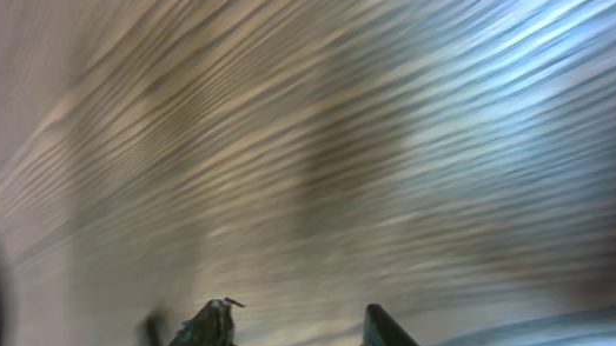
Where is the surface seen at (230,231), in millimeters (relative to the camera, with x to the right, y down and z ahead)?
(-34, 26, 168)

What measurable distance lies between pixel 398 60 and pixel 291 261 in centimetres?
8.4

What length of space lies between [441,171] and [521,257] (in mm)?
31

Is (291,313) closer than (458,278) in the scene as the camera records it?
No

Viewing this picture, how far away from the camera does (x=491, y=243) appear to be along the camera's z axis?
4.16 inches

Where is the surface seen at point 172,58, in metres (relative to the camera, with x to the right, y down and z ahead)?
(-0.061, -0.052, 0.172)

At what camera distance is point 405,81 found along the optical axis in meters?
0.112

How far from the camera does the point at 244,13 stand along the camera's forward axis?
0.472ft

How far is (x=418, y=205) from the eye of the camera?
116mm

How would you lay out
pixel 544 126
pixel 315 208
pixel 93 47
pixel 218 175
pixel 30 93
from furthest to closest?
pixel 30 93 → pixel 93 47 → pixel 218 175 → pixel 315 208 → pixel 544 126

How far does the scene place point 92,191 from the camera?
0.783 feet

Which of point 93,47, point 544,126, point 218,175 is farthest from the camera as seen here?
point 93,47

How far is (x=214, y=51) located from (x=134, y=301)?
0.538ft

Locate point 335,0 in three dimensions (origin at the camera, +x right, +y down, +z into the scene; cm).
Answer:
(0.8, -5.4, 12.1)

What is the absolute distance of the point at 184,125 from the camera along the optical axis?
0.572ft

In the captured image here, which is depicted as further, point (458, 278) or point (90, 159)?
point (90, 159)

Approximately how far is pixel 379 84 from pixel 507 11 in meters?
0.037

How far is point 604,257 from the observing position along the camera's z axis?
0.091 m

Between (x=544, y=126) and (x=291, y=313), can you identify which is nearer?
(x=544, y=126)

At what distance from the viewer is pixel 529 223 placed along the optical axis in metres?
0.099

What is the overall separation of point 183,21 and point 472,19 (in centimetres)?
11.9

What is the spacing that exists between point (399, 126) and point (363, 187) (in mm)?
24

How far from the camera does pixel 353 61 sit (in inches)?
4.76
